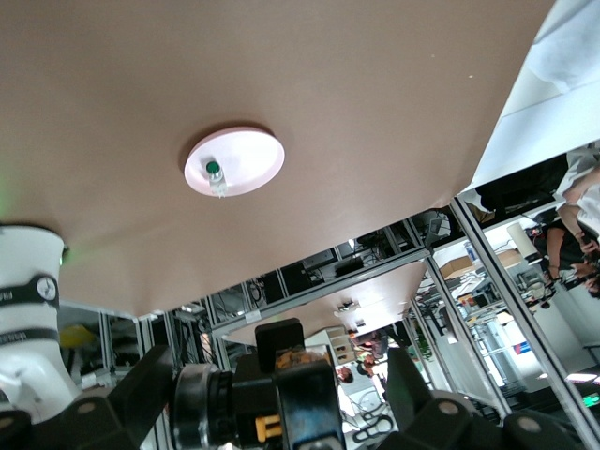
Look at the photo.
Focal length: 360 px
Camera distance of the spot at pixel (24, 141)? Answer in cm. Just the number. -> 49.0
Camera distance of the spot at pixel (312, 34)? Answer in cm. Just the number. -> 49.1
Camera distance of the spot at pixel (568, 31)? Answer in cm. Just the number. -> 65.8
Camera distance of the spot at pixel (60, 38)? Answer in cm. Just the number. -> 39.4
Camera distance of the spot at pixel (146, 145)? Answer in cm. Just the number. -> 57.1
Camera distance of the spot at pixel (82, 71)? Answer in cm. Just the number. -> 43.3
